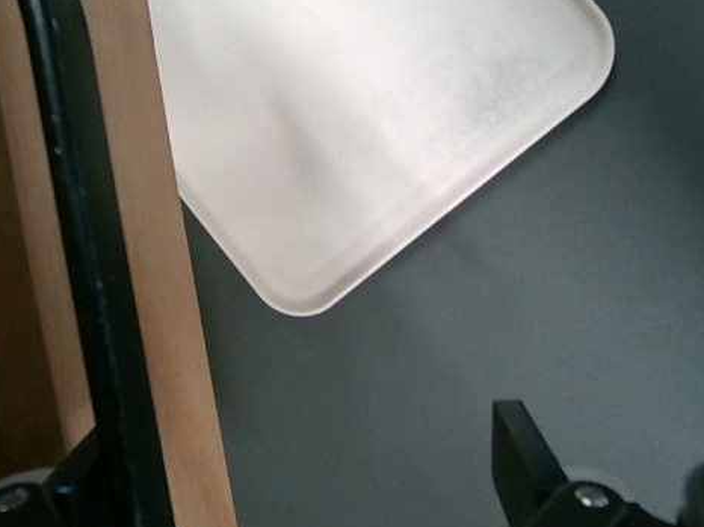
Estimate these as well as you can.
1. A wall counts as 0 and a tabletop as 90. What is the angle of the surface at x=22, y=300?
2 deg
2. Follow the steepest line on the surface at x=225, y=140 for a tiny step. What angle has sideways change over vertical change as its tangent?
90 deg
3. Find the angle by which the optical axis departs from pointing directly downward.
16 deg
